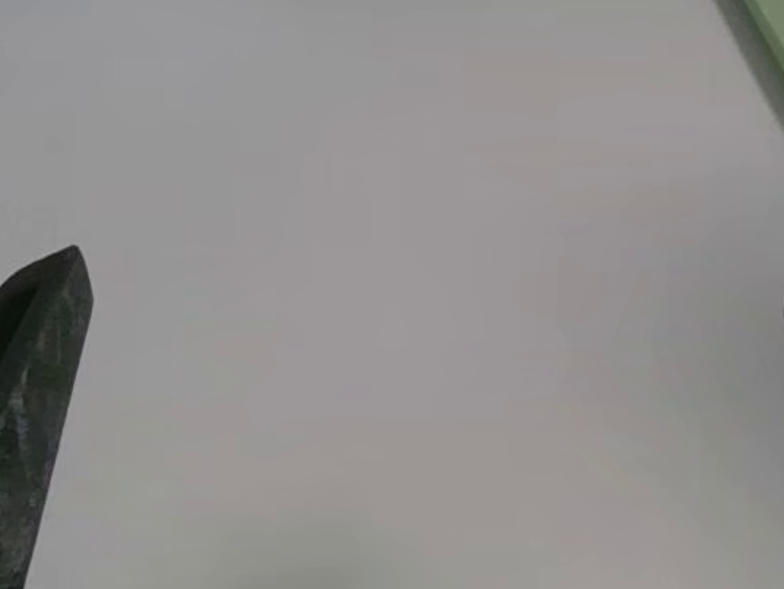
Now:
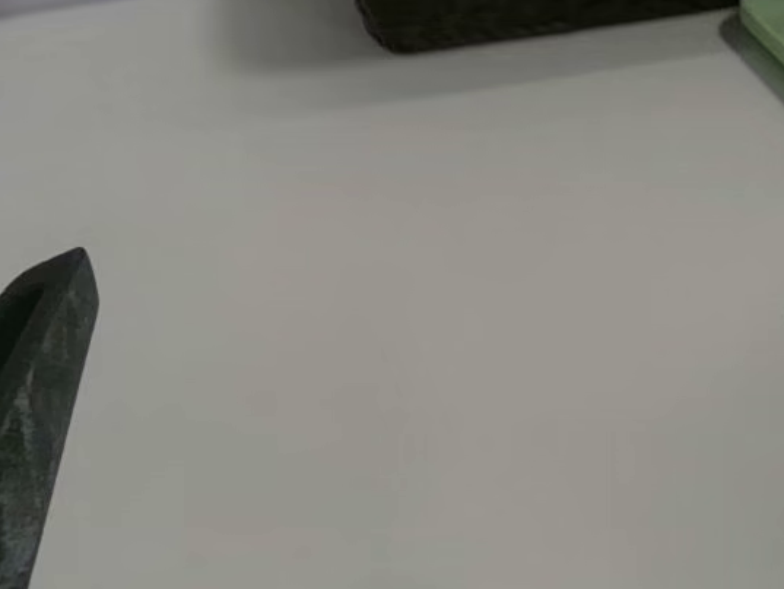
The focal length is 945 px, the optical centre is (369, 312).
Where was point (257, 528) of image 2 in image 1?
[256, 300]
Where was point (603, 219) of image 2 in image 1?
[525, 55]
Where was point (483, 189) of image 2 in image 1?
[430, 22]
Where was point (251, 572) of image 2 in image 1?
[253, 331]
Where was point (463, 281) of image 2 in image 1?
[410, 107]
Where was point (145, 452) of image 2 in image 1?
[167, 243]
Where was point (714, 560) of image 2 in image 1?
[574, 325]
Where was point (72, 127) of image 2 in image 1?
out of view
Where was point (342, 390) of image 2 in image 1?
[315, 197]
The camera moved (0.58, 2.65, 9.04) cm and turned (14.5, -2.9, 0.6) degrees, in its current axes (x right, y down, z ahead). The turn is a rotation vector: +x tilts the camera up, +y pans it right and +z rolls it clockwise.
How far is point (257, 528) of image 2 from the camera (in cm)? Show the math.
Match in image 1: (256, 300)
Lens distortion: small
Corrected for the turn = (256, 300) rotated by (-14.5, 2.9, -0.6) degrees = (303, 544)
Parallax in x = 303 - 257 = 46 px
Pixels from centre = 303 - 369 = -66 px
Depth = (focal length * move right - pixels from centre * move ahead) / parallax = (945 * 0.58 - (-66) * 9.04) / 46 = (548.1 - (-596.64)) / 46 = 1144.74 / 46 = 24.9 cm
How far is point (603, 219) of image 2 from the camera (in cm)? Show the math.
Match in image 1: (525, 55)
Lens distortion: small
Corrected for the turn = (525, 55) rotated by (-14.5, 2.9, -0.6) degrees = (567, 297)
Parallax in y = 297 - 219 = 78 px
Pixels from centre = 297 - 312 = -15 px
Depth = (focal length * move down - pixels from centre * move ahead) / parallax = (945 * 2.65 - (-15) * 9.04) / 78 = (2504.25 - (-135.6)) / 78 = 2639.85 / 78 = 33.8 cm
